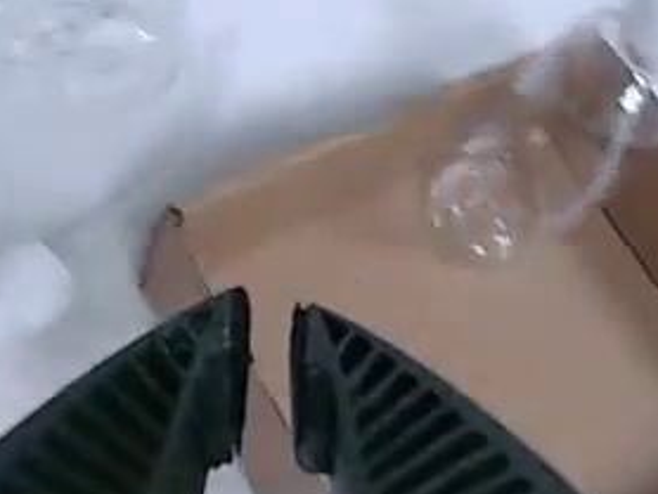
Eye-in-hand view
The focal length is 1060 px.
Please report the distance between the lens and the spot at pixel column 152, row 315. Measure in inches.
11.6 inches.
Need the closer of the spot at pixel column 39, row 247 and the spot at pixel column 200, row 22 to the camera.
The spot at pixel column 39, row 247.
I want to know how far the spot at pixel column 268, row 102 is from the camera. Measure in inches.
13.2 inches.
What depth would a depth sensor at the camera report for the spot at pixel column 36, row 91? Measure in inches.
12.5 inches.
Give me the depth of the spot at pixel column 136, row 247. Measure in inches.
11.9 inches.
Say the depth of the spot at pixel column 318, row 190. Measure in inches.
12.0 inches.
